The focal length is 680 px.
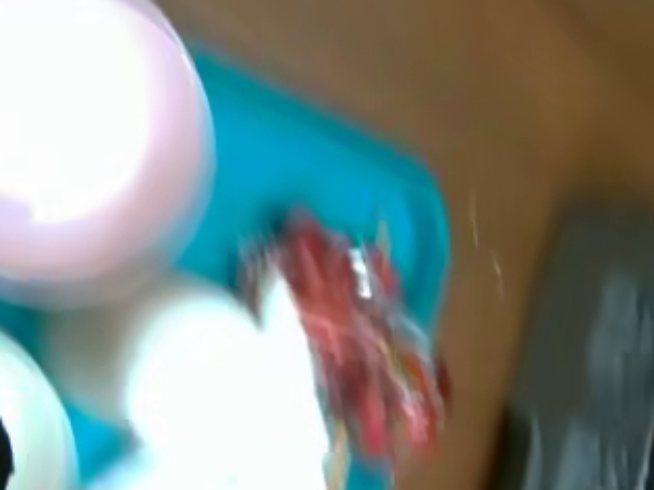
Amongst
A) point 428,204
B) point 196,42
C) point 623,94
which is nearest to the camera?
point 196,42

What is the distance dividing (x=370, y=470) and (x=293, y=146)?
0.625ft

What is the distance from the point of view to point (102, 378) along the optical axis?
24.7 cm

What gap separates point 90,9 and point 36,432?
0.16 meters

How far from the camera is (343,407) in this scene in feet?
1.13

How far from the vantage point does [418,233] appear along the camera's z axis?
1.318 feet

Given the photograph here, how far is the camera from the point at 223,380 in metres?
0.25

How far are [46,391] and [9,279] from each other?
0.04m

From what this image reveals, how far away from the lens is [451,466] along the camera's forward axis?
43.7cm

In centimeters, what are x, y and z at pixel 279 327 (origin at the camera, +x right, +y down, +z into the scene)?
(-2.3, 3.9, 32.7)

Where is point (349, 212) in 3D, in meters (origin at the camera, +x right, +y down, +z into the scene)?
(0.013, -0.018, 0.374)

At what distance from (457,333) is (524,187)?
110 mm

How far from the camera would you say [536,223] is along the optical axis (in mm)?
465

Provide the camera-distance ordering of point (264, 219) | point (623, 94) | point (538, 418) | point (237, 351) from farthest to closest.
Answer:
point (623, 94)
point (538, 418)
point (264, 219)
point (237, 351)

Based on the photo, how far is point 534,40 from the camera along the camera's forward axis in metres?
0.45

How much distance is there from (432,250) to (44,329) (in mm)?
219

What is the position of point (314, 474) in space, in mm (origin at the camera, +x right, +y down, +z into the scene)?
(-7, 122, 371)

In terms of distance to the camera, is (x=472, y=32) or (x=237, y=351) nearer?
(x=237, y=351)

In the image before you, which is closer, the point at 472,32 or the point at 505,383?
the point at 472,32

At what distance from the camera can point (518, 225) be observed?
17.89 inches

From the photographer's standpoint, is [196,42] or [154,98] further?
[196,42]

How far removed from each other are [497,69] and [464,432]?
236 mm

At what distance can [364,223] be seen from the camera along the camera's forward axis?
38.0 centimetres
